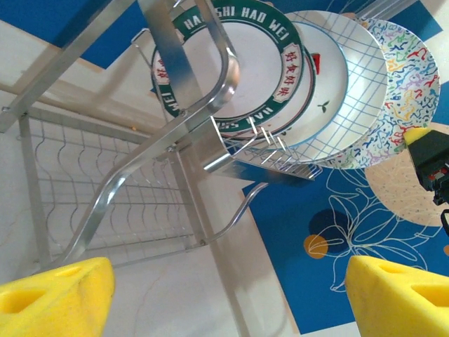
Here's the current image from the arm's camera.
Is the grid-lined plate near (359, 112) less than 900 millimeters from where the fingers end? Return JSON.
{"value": true}
